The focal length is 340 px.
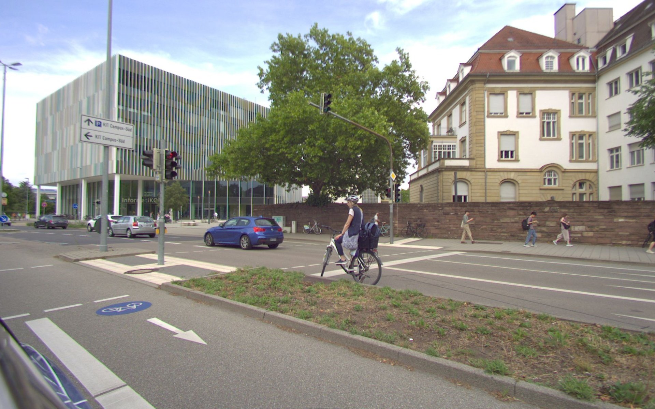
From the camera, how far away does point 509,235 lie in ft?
63.8

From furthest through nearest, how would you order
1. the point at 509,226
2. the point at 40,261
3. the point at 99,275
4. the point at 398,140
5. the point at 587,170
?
the point at 587,170
the point at 398,140
the point at 509,226
the point at 40,261
the point at 99,275

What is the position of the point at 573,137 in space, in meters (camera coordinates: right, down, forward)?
(24.87, -6.29, 33.69)

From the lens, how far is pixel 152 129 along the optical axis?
62.7 meters

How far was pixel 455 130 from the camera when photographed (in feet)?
129

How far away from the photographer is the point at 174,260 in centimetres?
1018

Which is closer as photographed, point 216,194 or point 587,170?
point 587,170

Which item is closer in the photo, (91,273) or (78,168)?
(91,273)

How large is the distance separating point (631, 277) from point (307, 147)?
615 inches

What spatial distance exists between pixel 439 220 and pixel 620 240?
8739mm

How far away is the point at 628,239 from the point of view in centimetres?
1682

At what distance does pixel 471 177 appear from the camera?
33.7 m

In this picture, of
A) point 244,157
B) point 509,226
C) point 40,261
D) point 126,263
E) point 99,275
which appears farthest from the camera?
point 244,157

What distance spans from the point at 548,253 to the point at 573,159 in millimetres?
25441

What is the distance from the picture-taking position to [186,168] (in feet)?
224

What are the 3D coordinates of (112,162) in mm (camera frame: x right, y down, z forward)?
(-35608, -6812, 57763)

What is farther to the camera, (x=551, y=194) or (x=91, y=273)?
(x=551, y=194)

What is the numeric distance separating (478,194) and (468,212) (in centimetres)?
1703

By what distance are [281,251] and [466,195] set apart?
1020 inches

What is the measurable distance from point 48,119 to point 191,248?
291ft

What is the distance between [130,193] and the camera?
69296mm

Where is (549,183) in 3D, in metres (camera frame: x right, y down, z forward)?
(23.78, -1.98, 35.62)

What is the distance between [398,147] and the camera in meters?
25.0
